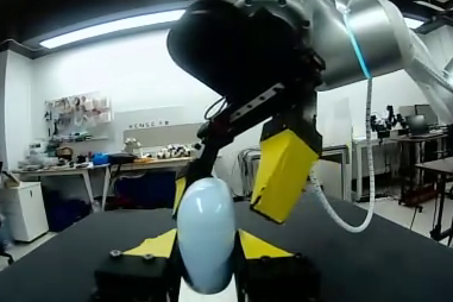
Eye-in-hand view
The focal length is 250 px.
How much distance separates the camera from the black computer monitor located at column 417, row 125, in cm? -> approx. 204 cm
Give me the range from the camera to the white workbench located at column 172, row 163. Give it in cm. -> approx. 259 cm
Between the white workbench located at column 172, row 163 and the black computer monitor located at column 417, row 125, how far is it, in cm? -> approx. 273 cm
